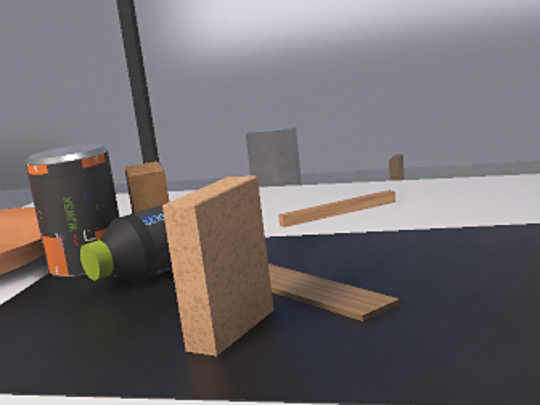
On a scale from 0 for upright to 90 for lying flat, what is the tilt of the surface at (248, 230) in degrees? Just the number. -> 0
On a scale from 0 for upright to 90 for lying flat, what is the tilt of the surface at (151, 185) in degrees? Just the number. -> 0
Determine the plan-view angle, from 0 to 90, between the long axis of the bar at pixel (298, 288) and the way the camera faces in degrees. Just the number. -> 38
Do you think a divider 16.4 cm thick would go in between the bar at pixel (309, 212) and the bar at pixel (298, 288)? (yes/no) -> No.
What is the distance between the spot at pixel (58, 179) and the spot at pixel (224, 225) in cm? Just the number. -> 22.3
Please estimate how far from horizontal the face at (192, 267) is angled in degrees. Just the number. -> 90
